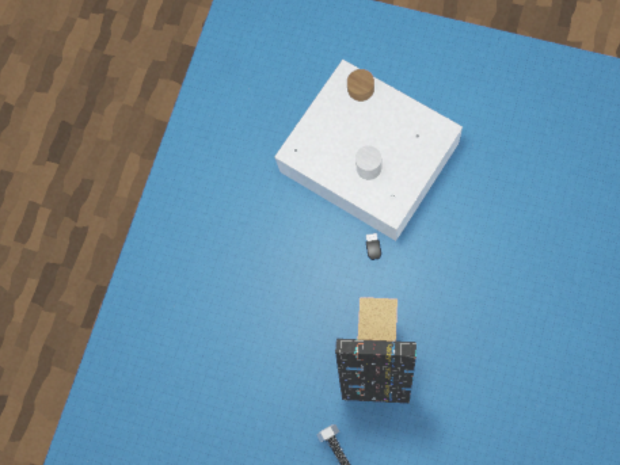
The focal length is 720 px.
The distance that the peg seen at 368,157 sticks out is 37 mm.
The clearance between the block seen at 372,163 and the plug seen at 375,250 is 7 mm.
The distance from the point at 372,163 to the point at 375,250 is 129 mm.
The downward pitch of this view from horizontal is 72°.
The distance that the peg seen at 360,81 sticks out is 22 mm.
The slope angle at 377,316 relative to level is 0°.
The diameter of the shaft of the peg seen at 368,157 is 35 mm.
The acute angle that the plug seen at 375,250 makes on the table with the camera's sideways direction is 82°.
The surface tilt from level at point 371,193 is 0°.
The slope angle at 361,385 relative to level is 77°.
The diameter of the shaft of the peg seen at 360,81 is 39 mm.
